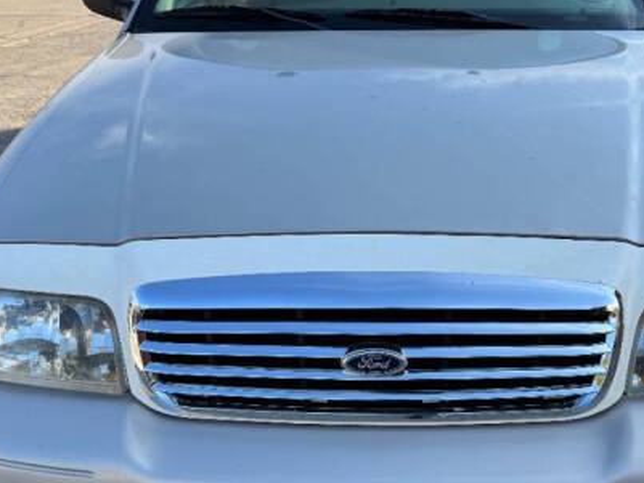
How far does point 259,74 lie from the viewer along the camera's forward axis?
2490 millimetres

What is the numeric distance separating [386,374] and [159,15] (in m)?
1.89

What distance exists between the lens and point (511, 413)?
5.47ft

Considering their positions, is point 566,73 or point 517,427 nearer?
point 517,427

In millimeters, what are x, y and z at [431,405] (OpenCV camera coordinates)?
(201, 301, 1671)

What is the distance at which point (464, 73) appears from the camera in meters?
2.42

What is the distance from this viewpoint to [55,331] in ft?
5.95

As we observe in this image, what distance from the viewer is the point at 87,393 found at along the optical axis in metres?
1.79

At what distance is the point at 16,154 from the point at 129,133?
0.87ft

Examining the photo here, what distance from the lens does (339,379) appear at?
1.66 metres

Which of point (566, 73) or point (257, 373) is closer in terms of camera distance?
point (257, 373)

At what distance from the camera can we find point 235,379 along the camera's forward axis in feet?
5.63

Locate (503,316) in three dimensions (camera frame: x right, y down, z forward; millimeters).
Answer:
(325, 135, 1625)

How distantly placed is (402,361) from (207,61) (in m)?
1.31

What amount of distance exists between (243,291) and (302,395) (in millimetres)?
223

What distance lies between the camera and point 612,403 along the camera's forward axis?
1663 mm

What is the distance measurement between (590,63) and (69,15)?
1006 centimetres

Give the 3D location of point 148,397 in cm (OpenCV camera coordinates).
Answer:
(-32, 29, 175)

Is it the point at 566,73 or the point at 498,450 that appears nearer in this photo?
the point at 498,450

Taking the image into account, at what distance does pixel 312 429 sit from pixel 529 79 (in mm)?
1163

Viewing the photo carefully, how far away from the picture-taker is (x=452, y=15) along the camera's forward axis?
2.93 metres
